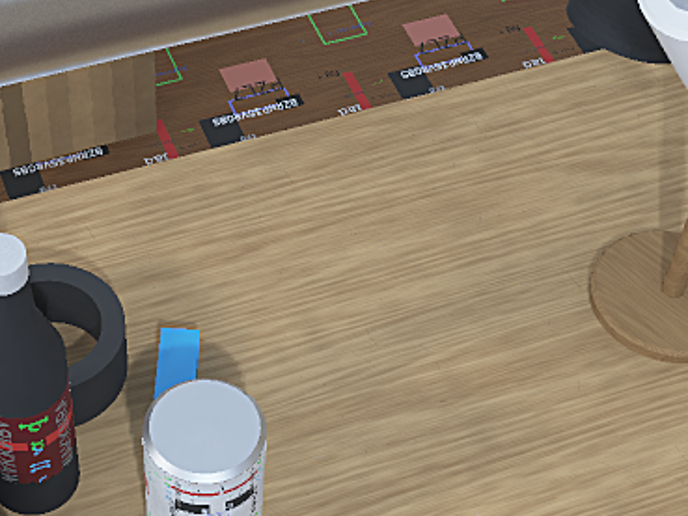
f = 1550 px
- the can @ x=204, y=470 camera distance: 889 millimeters.
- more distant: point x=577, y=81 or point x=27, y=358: Point x=577, y=81.
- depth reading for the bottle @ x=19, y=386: 875 millimeters.
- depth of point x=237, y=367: 1070 millimeters.
